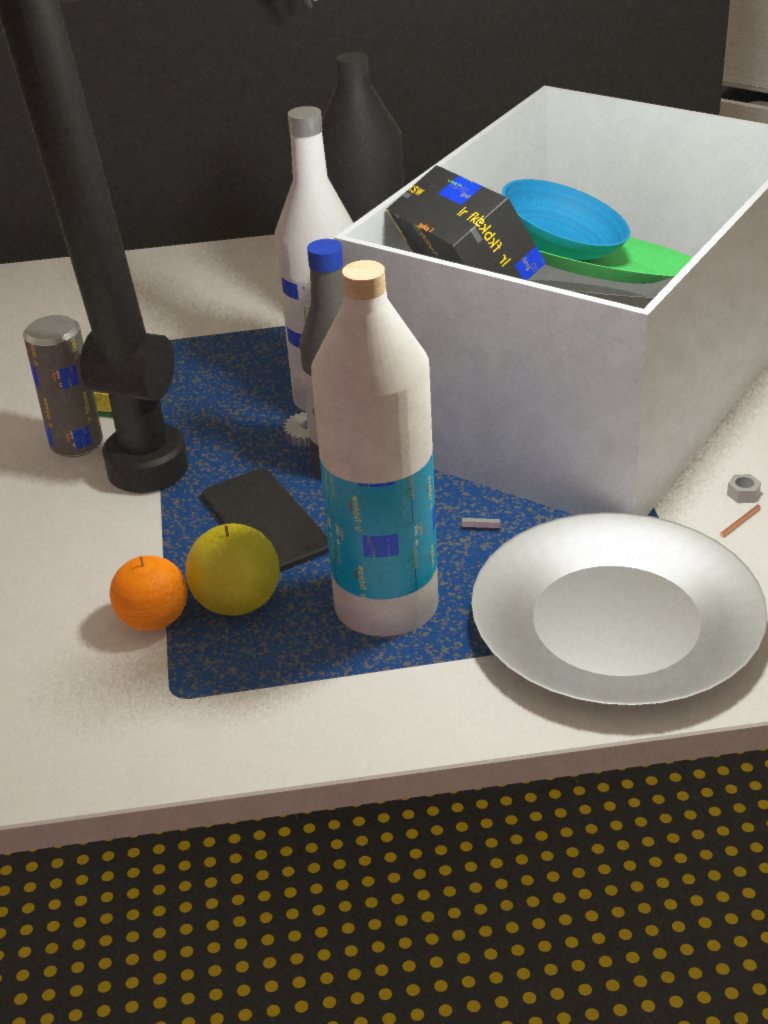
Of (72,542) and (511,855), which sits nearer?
(72,542)

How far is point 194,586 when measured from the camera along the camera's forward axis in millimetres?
1158

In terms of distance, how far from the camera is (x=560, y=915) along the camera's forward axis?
1.728 metres

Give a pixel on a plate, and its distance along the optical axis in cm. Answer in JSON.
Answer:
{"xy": [619, 608], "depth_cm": 116.4}

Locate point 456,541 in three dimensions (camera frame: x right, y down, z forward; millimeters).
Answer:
(64, 26, 1252)

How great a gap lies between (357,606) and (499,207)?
1.182 feet

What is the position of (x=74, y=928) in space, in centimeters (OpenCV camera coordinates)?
(-38.3, 51.6, 175.1)

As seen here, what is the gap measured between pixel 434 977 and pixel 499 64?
110.5 cm

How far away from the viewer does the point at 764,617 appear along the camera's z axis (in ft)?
3.669

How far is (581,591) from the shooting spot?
1.184 metres

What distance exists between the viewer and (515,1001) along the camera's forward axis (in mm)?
1637

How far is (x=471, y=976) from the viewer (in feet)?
5.468

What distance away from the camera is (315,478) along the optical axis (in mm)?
1340

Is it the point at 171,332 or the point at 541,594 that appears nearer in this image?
the point at 541,594

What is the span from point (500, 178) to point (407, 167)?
35.4 cm

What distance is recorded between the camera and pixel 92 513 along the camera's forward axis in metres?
1.315

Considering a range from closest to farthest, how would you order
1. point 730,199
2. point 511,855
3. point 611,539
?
point 611,539 < point 730,199 < point 511,855

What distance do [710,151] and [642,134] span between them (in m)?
0.075
